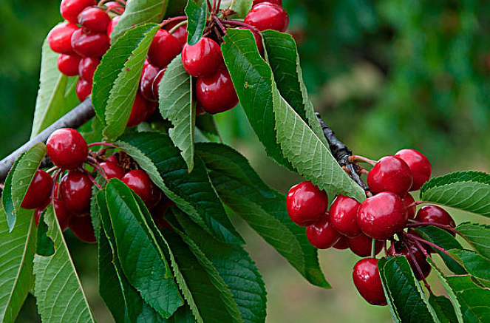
The range from the camera to the red cherry at (382, 216) is 13in.
The distance of the cherry cluster at (373, 219) from point (26, 269) is about 7in.
Between the cherry cluster at (373, 219) and the green leaf at (261, 208), the more distant from the lens is the green leaf.
Of point (26, 269) and point (310, 146), the one in front from the camera's view is point (310, 146).
The distance from the camera to point (230, 58) is 14in.
Measured in 3D, the distance from point (233, 63) to the green leaf at (261, 208) is 4in.
